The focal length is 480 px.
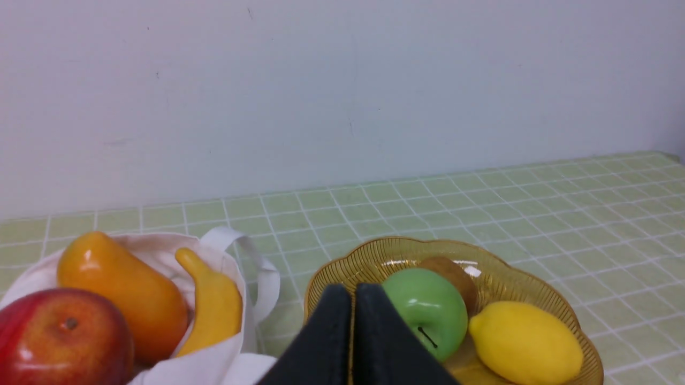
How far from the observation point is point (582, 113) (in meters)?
0.801

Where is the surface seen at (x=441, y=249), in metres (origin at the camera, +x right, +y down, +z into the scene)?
(0.105, 0.056, 0.523)

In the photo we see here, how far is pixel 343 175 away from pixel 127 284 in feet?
1.296

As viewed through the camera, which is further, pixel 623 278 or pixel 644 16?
pixel 644 16

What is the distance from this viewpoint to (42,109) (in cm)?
50.2

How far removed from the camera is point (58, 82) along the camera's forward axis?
19.41 inches

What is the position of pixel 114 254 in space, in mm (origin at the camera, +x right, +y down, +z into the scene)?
(-162, 39, 342)

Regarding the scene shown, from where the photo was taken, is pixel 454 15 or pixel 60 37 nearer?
pixel 60 37

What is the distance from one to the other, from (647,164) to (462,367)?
26.04 inches

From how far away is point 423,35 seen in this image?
24.09 inches

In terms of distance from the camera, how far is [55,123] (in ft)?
1.688

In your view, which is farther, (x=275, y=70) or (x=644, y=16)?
(x=644, y=16)

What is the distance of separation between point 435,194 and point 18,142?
1.705ft

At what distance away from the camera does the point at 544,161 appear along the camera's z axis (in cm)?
83.5

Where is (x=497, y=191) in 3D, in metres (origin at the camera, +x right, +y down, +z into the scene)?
(0.232, -0.010, 0.734)

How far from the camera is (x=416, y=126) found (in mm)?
691

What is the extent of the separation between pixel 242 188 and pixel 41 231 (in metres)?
0.231

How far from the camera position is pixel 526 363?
0.376 meters

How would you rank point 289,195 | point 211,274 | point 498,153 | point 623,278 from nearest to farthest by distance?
point 211,274 → point 623,278 → point 289,195 → point 498,153

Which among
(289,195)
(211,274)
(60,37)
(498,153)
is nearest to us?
(211,274)

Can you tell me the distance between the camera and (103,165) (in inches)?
21.97

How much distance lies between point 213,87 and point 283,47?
0.093 metres

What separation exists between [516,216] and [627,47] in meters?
0.340
